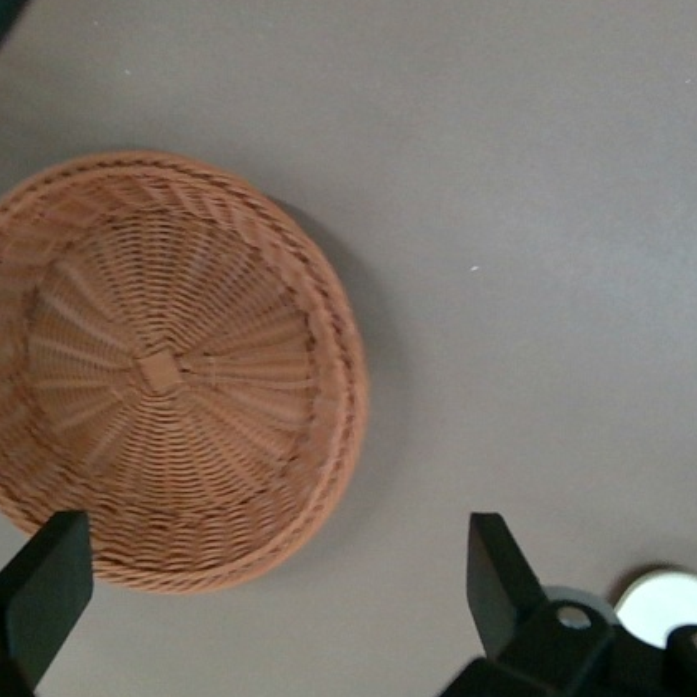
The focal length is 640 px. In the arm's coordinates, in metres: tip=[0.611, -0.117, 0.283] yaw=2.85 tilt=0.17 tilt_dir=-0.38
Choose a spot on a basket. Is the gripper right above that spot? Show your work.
Basket: pixel (153, 356)
Going straight down, the gripper lands at: (381, 330)
Error right in the picture ≈ -0.158 m
Error up in the picture ≈ -0.019 m
Picture right, in the arm's axes = (cos(yaw), sin(yaw)) = (cos(2.85), sin(2.85)) = (-0.958, 0.287)
Picture up, in the arm's axes = (-sin(yaw), cos(yaw)) = (-0.287, -0.958)
Move = error right × picture right + error up × picture up = -0.158 × (-0.958, 0.287) + (-0.019) × (-0.287, -0.958) = (0.157, -0.027) m
New position = tip + move = (0.611, -0.117) + (0.157, -0.027) = (0.768, -0.144) m
Length of the move = √(0.157² + (-0.027)²) = 0.159 m
Lined up (within 0.02 m)? 0.159 ≥ 0.02, so no
